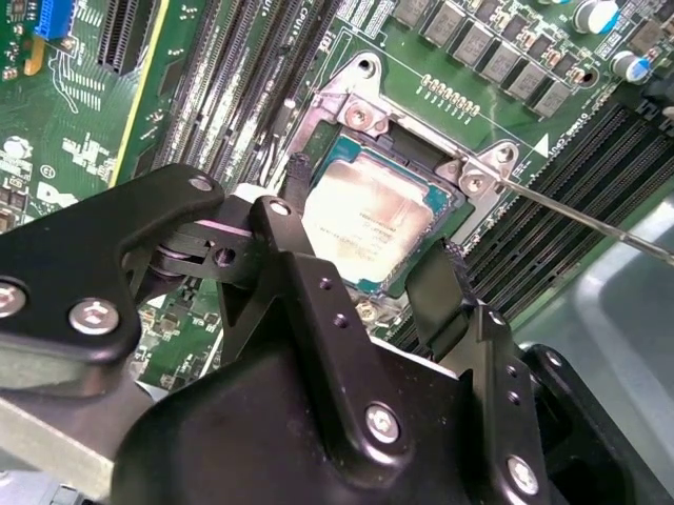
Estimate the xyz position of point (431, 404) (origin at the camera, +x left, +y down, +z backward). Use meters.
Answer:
(-0.019, 0.030, -0.081)

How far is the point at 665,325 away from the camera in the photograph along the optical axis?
0.137 metres

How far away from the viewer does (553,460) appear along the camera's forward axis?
10.0 cm

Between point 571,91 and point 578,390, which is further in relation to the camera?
point 571,91

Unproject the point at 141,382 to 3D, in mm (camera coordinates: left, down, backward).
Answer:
(102, 69, -218)

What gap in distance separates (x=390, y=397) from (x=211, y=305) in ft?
0.445

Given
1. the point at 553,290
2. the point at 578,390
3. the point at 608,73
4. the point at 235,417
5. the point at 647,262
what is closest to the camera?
the point at 235,417

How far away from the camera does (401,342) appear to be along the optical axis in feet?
0.639

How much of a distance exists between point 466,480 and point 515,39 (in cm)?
11.8

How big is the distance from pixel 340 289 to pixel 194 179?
0.154 feet

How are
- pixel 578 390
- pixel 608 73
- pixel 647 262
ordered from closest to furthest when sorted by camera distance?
pixel 578 390
pixel 608 73
pixel 647 262

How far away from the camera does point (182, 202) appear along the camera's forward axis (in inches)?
3.65

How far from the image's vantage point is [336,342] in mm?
72

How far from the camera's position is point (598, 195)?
14.8 centimetres

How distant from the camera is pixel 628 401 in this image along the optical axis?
136 millimetres

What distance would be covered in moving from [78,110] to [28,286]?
0.104m

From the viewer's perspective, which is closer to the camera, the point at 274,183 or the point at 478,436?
the point at 478,436

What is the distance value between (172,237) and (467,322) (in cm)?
8.1

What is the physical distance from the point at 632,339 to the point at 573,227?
0.144 ft

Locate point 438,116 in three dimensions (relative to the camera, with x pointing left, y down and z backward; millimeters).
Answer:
(-34, -44, -136)

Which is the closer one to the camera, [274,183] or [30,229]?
[30,229]

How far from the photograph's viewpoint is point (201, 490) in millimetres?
49

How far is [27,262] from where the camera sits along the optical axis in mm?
62
